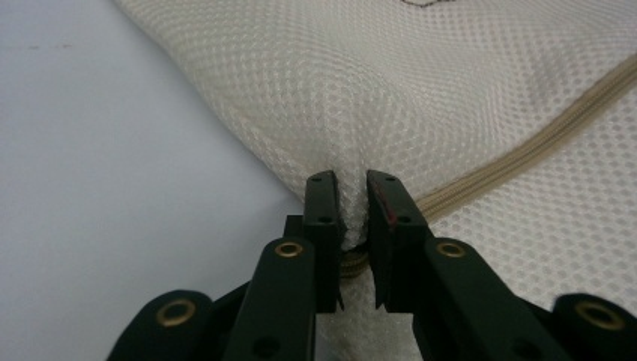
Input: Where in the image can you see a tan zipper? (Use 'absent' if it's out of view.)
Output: column 541, row 136
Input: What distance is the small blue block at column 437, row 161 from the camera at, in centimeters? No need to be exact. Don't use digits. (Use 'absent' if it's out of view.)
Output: absent
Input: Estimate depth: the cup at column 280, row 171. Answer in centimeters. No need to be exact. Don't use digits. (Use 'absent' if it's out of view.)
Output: absent
